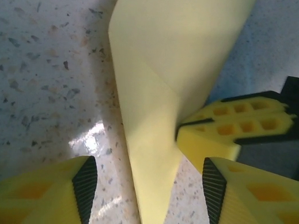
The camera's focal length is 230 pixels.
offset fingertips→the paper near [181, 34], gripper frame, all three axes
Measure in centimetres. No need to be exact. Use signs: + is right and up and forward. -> 2, 4, 6
